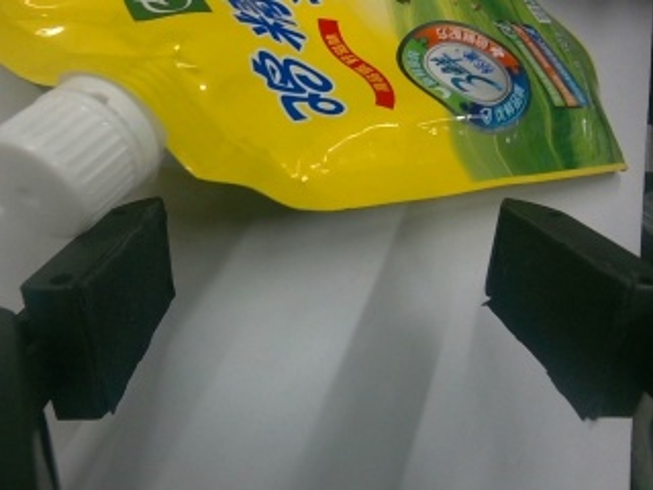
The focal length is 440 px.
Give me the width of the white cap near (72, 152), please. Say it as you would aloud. One inch.
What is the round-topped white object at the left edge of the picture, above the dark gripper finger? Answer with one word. Cap
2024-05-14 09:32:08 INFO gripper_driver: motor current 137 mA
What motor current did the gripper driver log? The gripper driver logged a motor current of 137 mA.
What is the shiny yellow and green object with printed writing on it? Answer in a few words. A plastic pouch with a spout
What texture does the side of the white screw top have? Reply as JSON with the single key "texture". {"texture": "ridged"}
